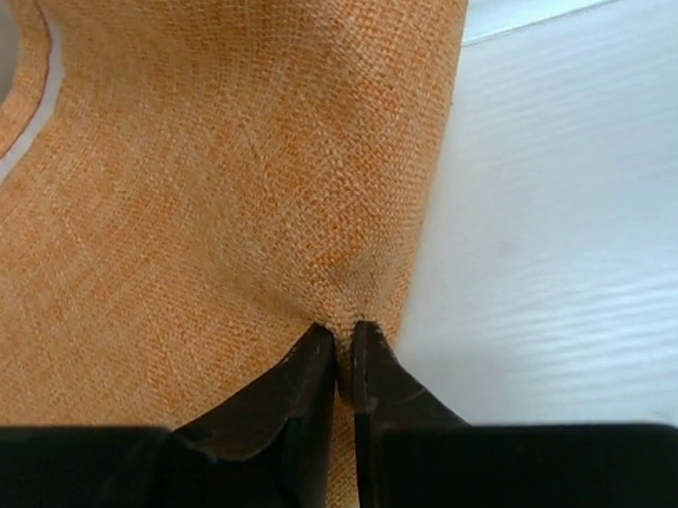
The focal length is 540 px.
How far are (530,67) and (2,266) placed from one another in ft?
0.663

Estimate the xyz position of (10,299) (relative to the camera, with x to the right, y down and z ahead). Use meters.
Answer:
(-0.115, 0.016, 0.197)

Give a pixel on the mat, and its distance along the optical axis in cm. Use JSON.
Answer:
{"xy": [206, 133], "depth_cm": 17.9}

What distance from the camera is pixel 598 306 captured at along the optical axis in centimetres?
16.8

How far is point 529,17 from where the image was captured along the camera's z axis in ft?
0.637

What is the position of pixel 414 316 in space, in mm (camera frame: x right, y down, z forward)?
(26, 21, 182)

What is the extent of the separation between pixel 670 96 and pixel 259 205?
14.2 centimetres

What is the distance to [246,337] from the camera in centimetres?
16.6

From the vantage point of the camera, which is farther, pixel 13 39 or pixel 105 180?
pixel 13 39

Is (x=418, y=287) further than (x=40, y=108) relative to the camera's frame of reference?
No

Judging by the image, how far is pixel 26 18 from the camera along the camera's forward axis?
0.206 m

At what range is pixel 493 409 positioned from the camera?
0.555ft

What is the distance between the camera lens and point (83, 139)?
20.3 cm

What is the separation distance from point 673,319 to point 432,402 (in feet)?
0.387

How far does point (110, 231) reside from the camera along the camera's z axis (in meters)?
0.192

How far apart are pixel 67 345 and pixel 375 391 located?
0.138m

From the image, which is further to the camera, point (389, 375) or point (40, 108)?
point (40, 108)

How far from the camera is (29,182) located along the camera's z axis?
0.206 metres
